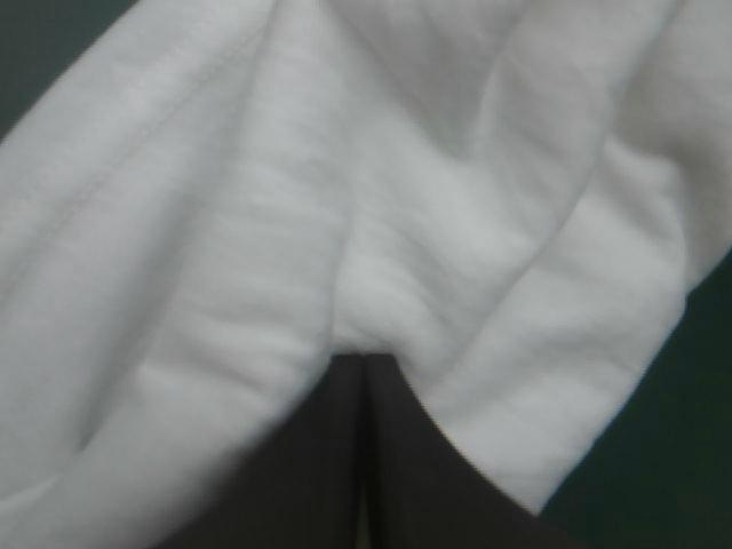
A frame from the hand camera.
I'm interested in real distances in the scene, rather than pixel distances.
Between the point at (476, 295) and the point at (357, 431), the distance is 1.7 inches.
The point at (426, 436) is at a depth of 3.3 inches.
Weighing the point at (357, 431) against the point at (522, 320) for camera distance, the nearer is the point at (357, 431).
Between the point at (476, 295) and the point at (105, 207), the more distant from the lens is the point at (476, 295).
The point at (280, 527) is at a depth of 2.4 inches.
